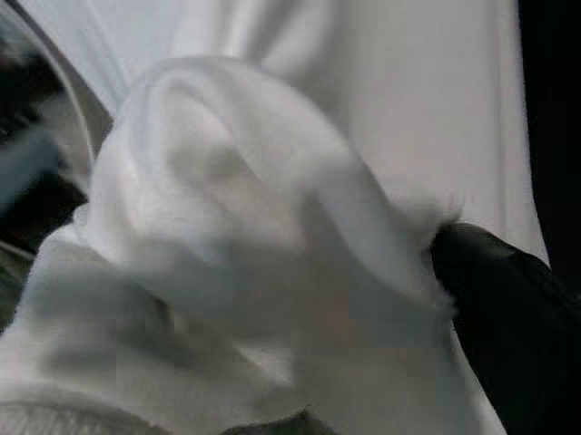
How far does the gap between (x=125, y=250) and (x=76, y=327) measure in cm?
1.7

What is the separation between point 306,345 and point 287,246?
0.075ft

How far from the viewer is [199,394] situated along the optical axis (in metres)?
0.065

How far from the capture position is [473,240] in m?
0.075

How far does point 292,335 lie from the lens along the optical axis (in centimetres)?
7.6

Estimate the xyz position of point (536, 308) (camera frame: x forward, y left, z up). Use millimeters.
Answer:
(61, -42, -16)

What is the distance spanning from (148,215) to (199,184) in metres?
0.012

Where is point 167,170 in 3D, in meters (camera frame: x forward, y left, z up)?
(0.070, 0.023, 0.008)

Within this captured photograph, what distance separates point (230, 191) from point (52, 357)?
0.042m

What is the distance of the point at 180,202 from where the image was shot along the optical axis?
69mm

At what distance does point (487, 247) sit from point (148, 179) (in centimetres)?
7.0

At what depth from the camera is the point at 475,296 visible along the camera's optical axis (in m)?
0.072

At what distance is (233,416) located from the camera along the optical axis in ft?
0.218

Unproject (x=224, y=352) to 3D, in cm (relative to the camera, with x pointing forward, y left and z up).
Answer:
(7.6, 1.3, -2.9)

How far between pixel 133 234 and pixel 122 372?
0.086 feet

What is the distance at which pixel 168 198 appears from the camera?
70 mm

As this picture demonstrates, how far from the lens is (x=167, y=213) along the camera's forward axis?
0.070 m

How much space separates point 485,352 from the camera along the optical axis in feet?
0.234
